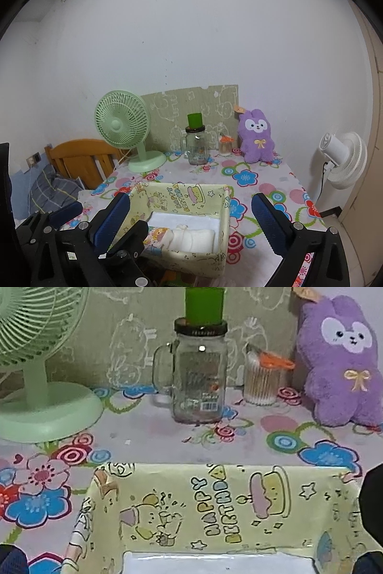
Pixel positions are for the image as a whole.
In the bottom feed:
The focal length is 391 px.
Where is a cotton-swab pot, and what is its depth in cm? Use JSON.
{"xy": [263, 378], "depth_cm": 58.6}
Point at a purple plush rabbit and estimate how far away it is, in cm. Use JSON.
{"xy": [346, 363], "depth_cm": 53.5}
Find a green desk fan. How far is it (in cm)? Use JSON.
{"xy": [7, 312], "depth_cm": 36.9}
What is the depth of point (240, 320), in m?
0.621
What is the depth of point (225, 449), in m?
0.492
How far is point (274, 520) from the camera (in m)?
0.299
